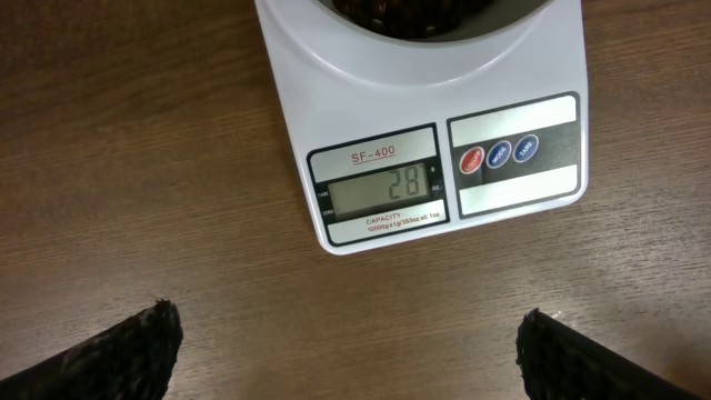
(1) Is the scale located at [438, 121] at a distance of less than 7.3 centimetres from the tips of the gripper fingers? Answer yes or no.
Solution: No
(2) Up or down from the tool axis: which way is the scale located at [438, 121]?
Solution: Up
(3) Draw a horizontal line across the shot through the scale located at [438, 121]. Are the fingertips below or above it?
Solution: Below
